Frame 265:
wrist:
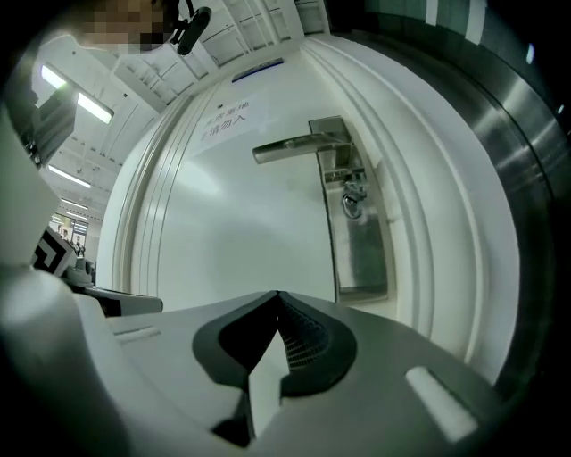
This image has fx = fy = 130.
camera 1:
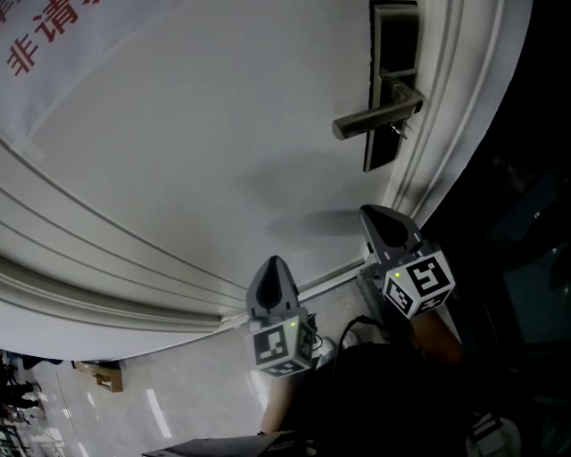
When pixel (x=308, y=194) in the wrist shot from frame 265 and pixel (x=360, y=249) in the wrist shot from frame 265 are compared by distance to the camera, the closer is pixel (x=360, y=249) in the wrist shot from frame 265.
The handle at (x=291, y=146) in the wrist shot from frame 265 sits 15.6 cm from the camera.
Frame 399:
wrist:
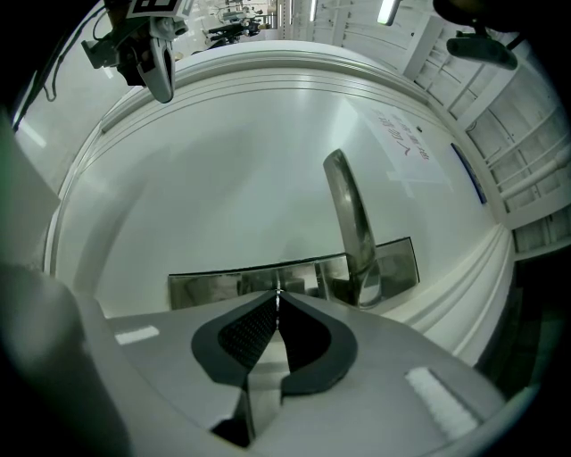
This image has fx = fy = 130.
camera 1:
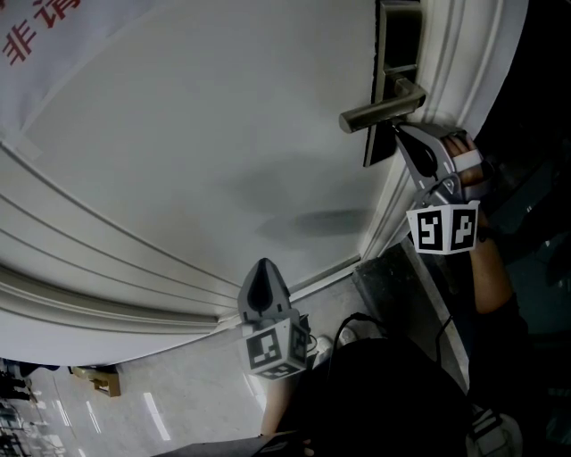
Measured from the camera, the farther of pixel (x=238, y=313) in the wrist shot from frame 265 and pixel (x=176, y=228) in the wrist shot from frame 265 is pixel (x=176, y=228) in the wrist shot from frame 265.
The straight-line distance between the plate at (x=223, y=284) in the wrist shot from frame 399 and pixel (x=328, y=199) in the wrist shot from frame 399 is 16.3 cm.
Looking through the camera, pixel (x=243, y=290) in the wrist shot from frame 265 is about 19.4 cm away.
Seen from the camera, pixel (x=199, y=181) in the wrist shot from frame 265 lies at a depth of 29.8 cm.
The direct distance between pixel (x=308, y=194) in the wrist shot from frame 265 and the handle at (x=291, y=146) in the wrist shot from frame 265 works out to 7.7 cm.
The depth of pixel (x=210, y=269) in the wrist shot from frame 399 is 13.9 cm.
